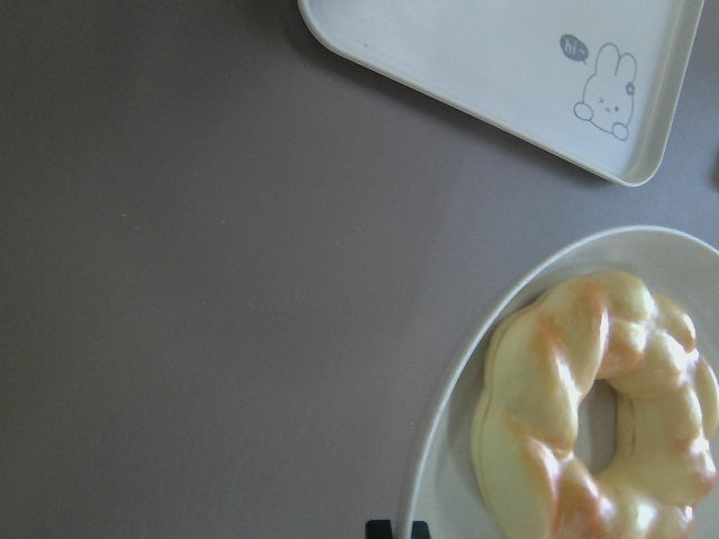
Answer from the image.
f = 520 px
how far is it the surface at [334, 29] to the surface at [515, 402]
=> 231 mm
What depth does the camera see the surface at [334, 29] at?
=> 295 mm
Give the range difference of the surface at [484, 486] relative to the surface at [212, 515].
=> -132 mm
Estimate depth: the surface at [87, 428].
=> 264 mm
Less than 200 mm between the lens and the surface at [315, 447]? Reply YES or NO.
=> NO
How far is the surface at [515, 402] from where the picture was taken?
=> 162 mm
